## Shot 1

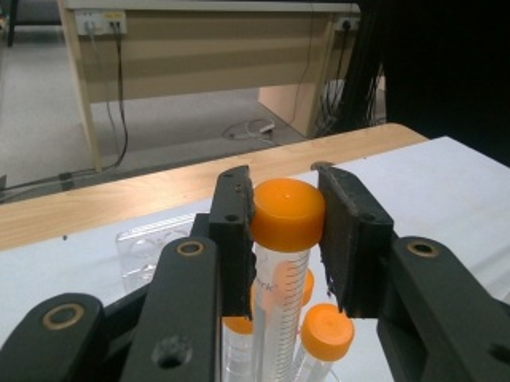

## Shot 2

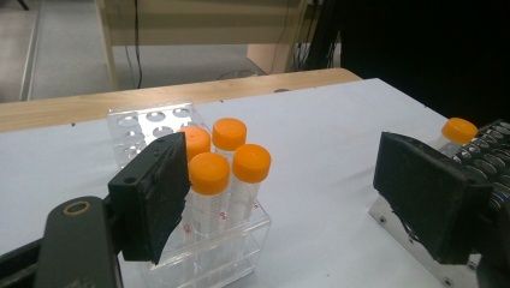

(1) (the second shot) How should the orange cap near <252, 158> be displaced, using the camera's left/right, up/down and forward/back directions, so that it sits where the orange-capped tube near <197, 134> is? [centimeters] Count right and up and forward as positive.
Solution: -3.0, 1.3, 0.6
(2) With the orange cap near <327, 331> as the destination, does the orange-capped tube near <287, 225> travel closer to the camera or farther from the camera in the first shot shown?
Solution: farther
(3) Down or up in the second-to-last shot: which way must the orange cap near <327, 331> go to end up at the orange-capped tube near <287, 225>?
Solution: up
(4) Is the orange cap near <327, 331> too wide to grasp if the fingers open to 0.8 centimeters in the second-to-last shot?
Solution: yep
